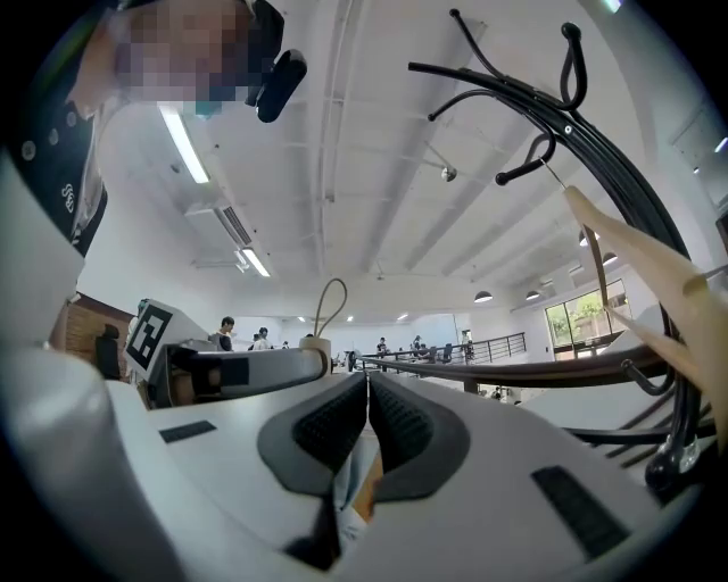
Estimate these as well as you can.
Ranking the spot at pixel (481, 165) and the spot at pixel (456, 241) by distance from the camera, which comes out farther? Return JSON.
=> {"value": "spot at pixel (456, 241)"}
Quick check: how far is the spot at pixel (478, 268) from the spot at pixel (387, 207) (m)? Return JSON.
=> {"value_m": 3.68}
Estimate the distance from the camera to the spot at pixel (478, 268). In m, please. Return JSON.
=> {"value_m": 4.82}
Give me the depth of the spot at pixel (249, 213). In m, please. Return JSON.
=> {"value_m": 2.48}
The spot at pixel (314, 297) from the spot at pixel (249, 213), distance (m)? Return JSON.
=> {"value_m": 2.82}
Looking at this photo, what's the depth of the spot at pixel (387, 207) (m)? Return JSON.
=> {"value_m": 2.98}
